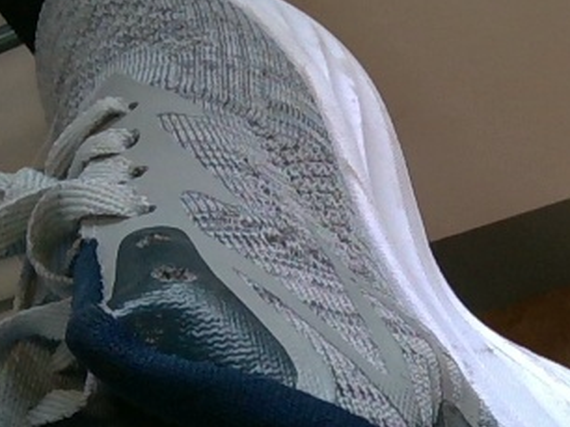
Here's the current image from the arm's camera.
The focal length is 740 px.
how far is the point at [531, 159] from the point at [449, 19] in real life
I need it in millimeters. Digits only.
143
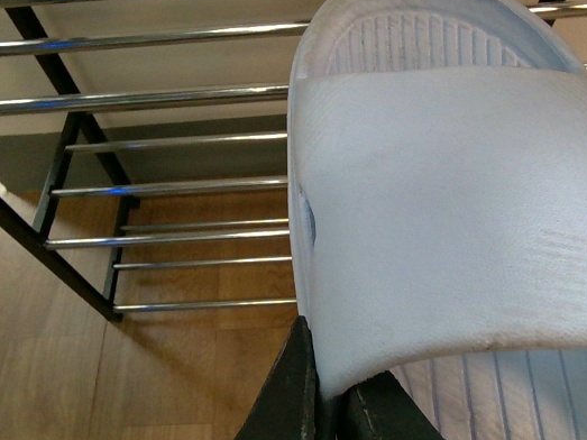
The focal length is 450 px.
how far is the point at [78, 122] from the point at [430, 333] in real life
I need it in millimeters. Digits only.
509
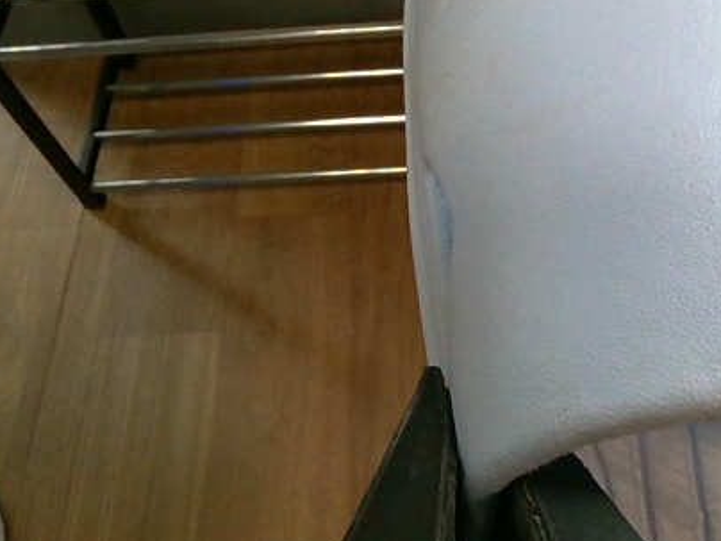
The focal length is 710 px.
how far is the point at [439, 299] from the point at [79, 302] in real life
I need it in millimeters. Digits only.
578
